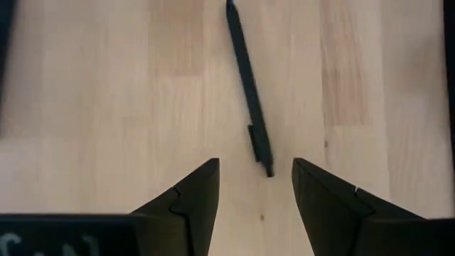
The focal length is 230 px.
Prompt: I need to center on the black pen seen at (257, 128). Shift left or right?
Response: I'd say right.

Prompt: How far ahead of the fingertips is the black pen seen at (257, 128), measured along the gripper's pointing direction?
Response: 7.1 cm in the pointing direction.

